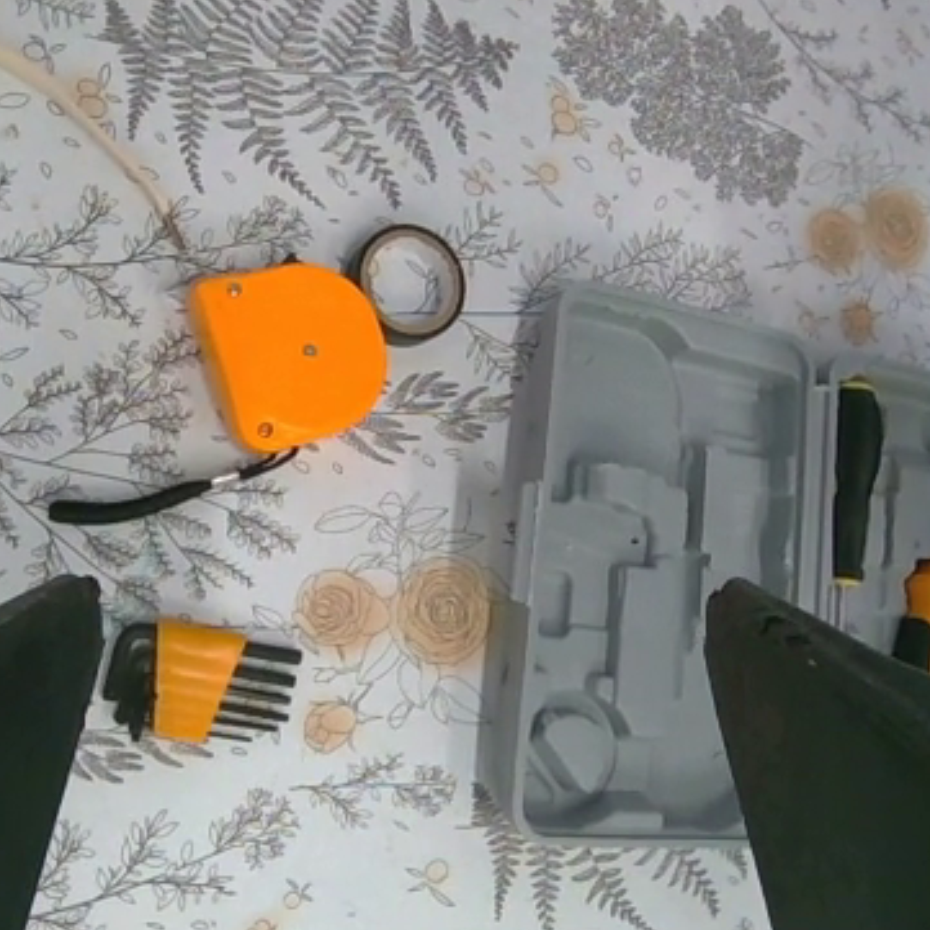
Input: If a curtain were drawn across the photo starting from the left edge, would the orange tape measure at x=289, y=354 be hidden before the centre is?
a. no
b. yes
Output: b. yes
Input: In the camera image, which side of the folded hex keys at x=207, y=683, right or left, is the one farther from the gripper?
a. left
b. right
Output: a. left
